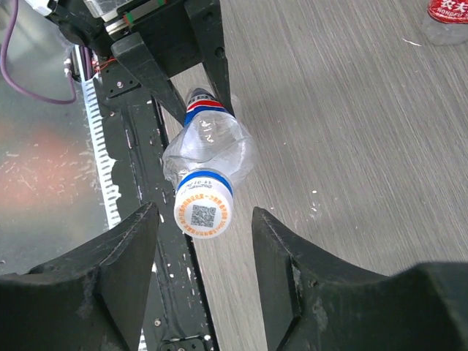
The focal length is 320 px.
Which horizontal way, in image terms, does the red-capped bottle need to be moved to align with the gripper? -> left
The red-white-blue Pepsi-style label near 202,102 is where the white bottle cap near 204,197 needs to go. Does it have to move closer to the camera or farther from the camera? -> farther
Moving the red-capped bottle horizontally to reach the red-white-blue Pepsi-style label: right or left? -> left
